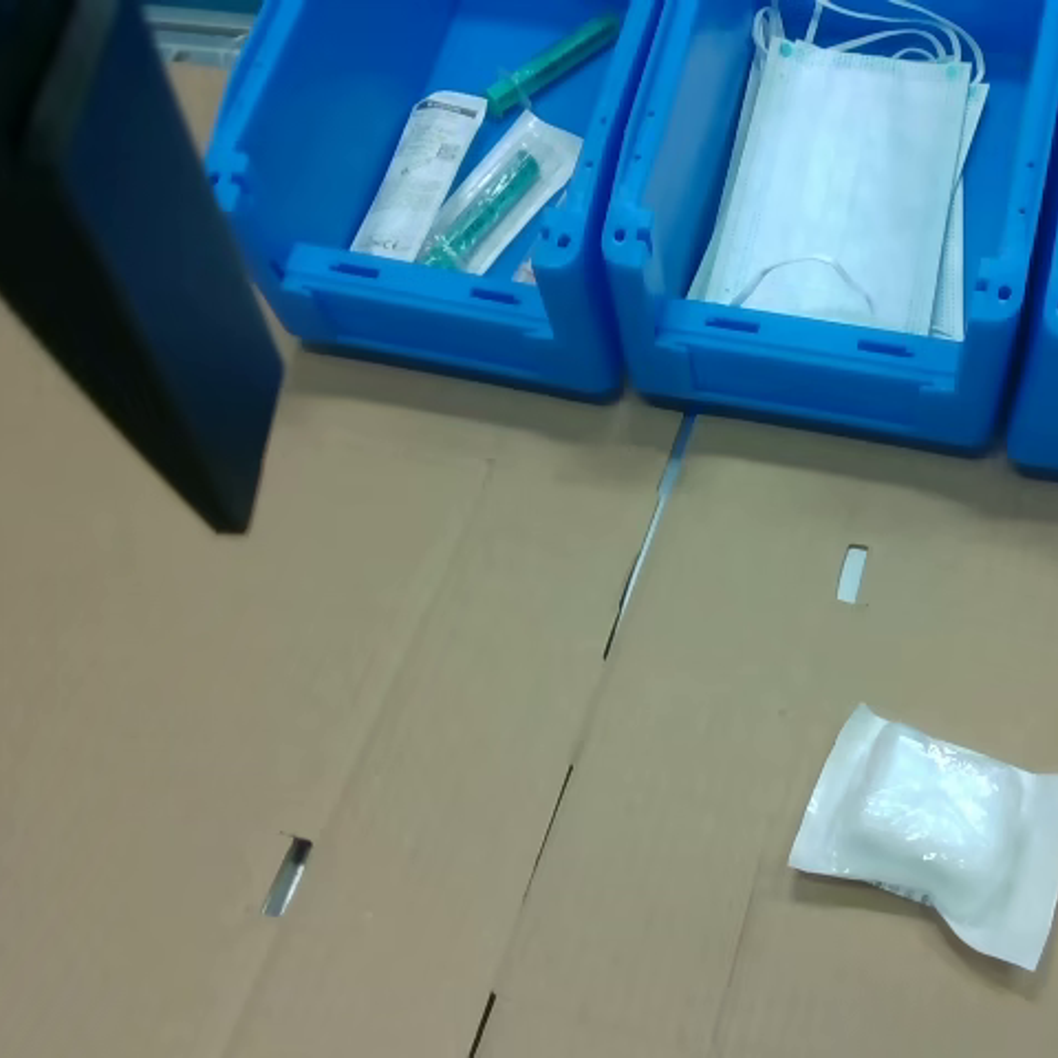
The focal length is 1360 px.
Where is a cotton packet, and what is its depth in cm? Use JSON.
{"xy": [937, 838], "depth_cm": 43.2}
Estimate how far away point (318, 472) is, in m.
0.57
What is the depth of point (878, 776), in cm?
44.2
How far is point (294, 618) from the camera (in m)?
0.53
